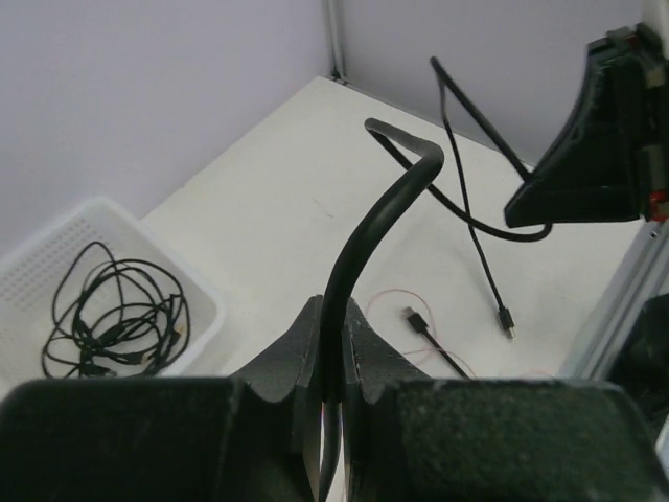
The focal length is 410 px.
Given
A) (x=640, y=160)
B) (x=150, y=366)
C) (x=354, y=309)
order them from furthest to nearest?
(x=150, y=366)
(x=640, y=160)
(x=354, y=309)

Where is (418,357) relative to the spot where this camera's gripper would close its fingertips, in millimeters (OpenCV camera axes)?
(114, 120, 414)

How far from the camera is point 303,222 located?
2.331 feet

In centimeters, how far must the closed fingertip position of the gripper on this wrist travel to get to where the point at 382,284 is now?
48.5

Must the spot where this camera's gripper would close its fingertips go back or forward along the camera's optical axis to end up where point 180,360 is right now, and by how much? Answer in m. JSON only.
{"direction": "forward", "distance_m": 0.341}

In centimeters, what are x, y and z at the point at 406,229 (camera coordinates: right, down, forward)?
(11.4, -4.6, 67.8)

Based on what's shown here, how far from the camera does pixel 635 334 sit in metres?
0.527

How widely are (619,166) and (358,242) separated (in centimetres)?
21.7

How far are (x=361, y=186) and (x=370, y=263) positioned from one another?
0.161 metres

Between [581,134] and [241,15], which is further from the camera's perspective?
[241,15]

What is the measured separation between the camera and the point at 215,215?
742 mm

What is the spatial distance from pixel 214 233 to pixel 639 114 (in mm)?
631

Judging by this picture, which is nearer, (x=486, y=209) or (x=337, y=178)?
(x=486, y=209)

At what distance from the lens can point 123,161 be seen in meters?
0.673

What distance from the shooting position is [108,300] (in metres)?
0.660

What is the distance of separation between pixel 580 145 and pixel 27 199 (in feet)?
2.256

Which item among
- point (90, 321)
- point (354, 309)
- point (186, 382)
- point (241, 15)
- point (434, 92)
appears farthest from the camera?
point (434, 92)

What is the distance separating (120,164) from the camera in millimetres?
673

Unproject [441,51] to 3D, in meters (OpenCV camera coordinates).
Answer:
(0.195, -0.381, 0.755)

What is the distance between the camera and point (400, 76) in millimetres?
864

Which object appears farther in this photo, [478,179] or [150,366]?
[478,179]

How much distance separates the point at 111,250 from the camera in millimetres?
699

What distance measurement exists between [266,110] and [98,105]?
343 millimetres

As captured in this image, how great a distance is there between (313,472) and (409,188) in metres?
0.069

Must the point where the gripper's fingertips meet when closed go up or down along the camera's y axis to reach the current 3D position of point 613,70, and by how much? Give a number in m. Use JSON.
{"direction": "up", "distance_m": 0.112}

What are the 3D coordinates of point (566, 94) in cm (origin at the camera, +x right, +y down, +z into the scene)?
(37.2, -26.4, 65.9)

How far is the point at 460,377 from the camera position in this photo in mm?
542
